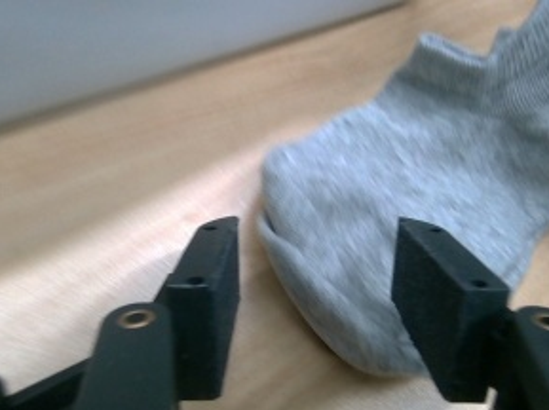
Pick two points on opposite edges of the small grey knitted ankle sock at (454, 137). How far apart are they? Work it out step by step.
True size ≈ 8.0 cm
Edge pixels: (393, 75), (546, 231)
Size in the image = √((546 - 393)² + (231 - 75)²) = 219 px
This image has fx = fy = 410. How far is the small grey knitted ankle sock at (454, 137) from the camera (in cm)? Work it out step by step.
Distance = focal length × true size / size in the image = 410 × 8.0 / 219 = 15.0 cm
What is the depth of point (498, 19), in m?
0.260
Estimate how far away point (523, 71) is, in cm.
12.5
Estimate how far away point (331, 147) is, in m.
0.139
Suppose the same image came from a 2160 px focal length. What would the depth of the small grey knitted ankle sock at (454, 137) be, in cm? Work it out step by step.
Distance = focal length × true size / size in the image = 2160 × 8.0 / 219 = 78.9 cm
